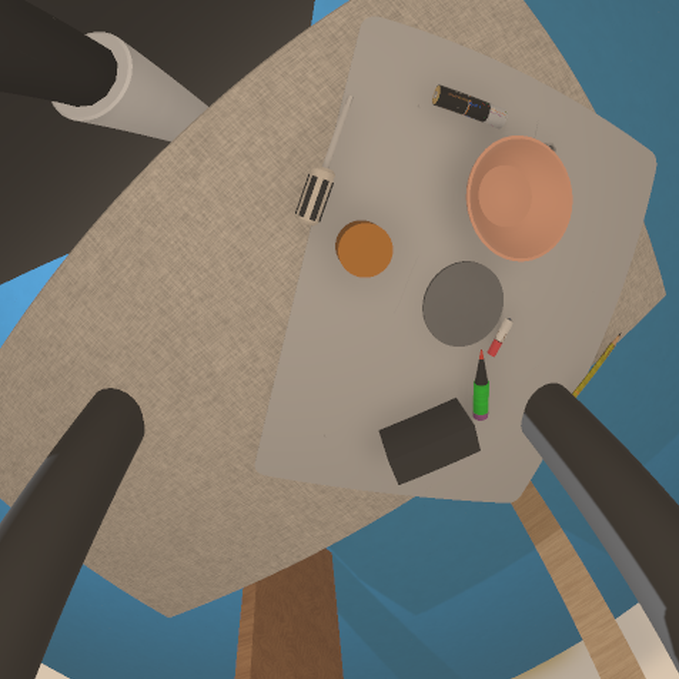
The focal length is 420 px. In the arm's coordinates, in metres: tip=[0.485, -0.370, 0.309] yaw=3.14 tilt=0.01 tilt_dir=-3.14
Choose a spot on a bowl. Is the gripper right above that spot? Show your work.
Bowl: pixel (519, 198)
Going straight down, the gripper lands at: (301, 227)
Offset right in the picture ≈ 0.219 m
Offset up in the picture ≈ 0.039 m
Picture right, in the arm's axes = (cos(yaw), sin(yaw)) = (cos(3.14), sin(3.14)) = (-1.000, 0.002)
Picture up, in the arm's axes = (-sin(yaw), cos(yaw)) = (-0.002, -1.000)
Move = offset right × picture right + offset up × picture up = 0.219 × (-1.000, 0.002) + 0.039 × (-0.002, -1.000) = (-0.219, -0.039) m
Target = tip + move = (0.485, -0.370) + (-0.219, -0.039) = (0.266, -0.409) m
Length of the move = √((-0.219)² + (-0.039)²) = 0.222 m
Lined up (within 0.02 m)? 0.222 ≥ 0.02, so no
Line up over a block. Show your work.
Block: pixel (430, 441)
Going straight down, the gripper lands at: (301, 227)
Offset right in the picture ≈ 0.131 m
Offset up in the picture ≈ -0.206 m
Picture right, in the arm's axes = (cos(yaw), sin(yaw)) = (cos(3.14), sin(3.14)) = (-1.000, 0.002)
Picture up, in the arm's axes = (-sin(yaw), cos(yaw)) = (-0.002, -1.000)
Move = offset right × picture right + offset up × picture up = 0.131 × (-1.000, 0.002) + (-0.206) × (-0.002, -1.000) = (-0.131, 0.206) m
Target = tip + move = (0.485, -0.370) + (-0.131, 0.206) = (0.354, -0.164) m
Length of the move = √((-0.131)² + 0.206²) = 0.244 m
Lined up before moving (within 0.02 m)? 0.244 ≥ 0.02, so no
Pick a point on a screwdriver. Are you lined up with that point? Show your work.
Screwdriver: pixel (320, 180)
Going straight down, the gripper lands at: (301, 227)
Offset right in the picture ≈ 0.015 m
Offset up in the picture ≈ 0.044 m
Picture right, in the arm's axes = (cos(yaw), sin(yaw)) = (cos(3.14), sin(3.14)) = (-1.000, 0.002)
Picture up, in the arm's axes = (-sin(yaw), cos(yaw)) = (-0.002, -1.000)
Move = offset right × picture right + offset up × picture up = 0.015 × (-1.000, 0.002) + 0.044 × (-0.002, -1.000) = (-0.015, -0.044) m
Target = tip + move = (0.485, -0.370) + (-0.015, -0.044) = (0.470, -0.414) m
Length of the move = √((-0.015)² + (-0.044)²) = 0.046 m
Lined up (within 0.02 m)? 0.046 ≥ 0.02, so no
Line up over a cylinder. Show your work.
Cylinder: pixel (364, 248)
Going straight down, the gripper lands at: (301, 227)
Offset right in the picture ≈ 0.055 m
Offset up in the picture ≈ -0.016 m
Picture right, in the arm's axes = (cos(yaw), sin(yaw)) = (cos(3.14), sin(3.14)) = (-1.000, 0.002)
Picture up, in the arm's axes = (-sin(yaw), cos(yaw)) = (-0.002, -1.000)
Move = offset right × picture right + offset up × picture up = 0.055 × (-1.000, 0.002) + (-0.016) × (-0.002, -1.000) = (-0.055, 0.016) m
Target = tip + move = (0.485, -0.370) + (-0.055, 0.016) = (0.430, -0.354) m
Length of the move = √((-0.055)² + 0.016²) = 0.057 m
Lined up before moving (within 0.02 m)? 0.057 ≥ 0.02, so no
